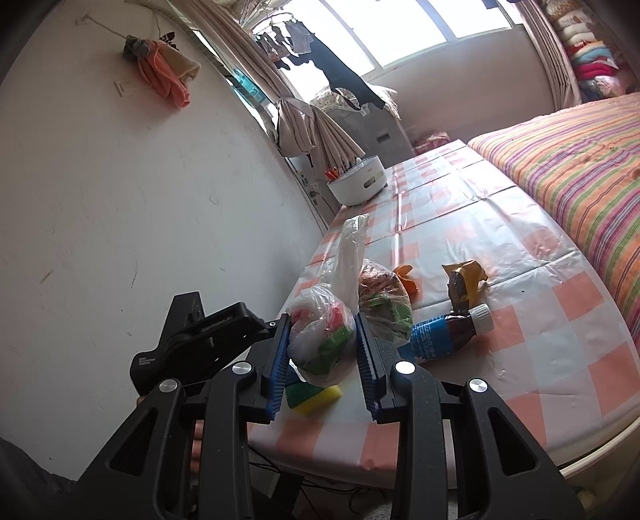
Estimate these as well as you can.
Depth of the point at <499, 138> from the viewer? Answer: 622 mm from the camera.
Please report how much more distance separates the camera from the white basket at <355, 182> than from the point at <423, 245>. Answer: The white basket at <355, 182> sits 354 mm further back.
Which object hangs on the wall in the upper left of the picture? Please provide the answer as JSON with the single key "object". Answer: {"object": "pieces of cloth or clothing"}
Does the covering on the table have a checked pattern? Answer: Yes, it is checked.
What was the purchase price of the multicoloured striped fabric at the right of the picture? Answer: The purchase price of the striped fabric cannot be determined from the photograph.
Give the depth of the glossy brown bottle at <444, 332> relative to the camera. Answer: Around 209 mm.
